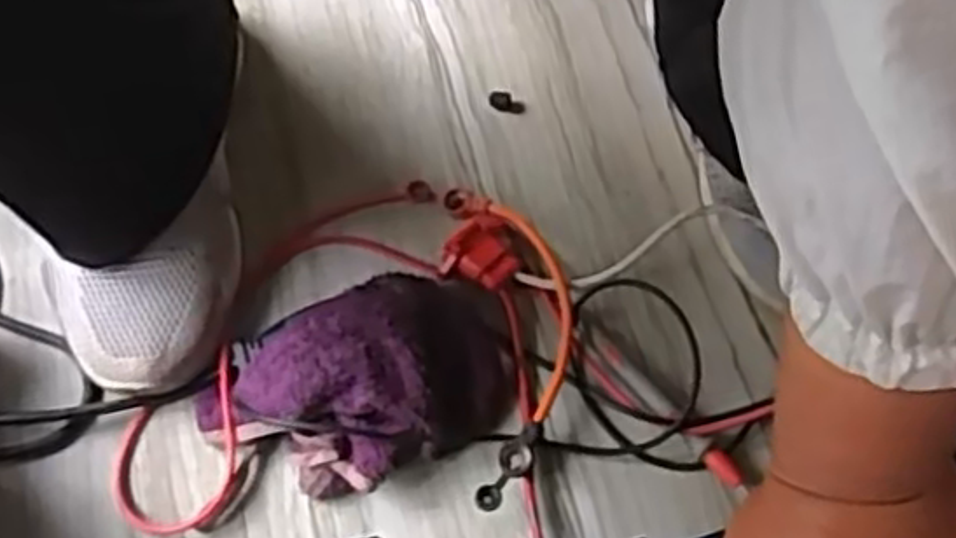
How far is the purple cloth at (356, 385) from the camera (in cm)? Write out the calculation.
Opposite edges: (241, 443), (507, 325)
True size ~ 13.9 cm
Apparent size = sqrt((507 - 241)**2 + (443 - 325)**2) = 291 px
Focal length ~ 1110 px
Depth = focal length * true size / apparent size = 1110 * 13.9 / 291 = 53.0 cm
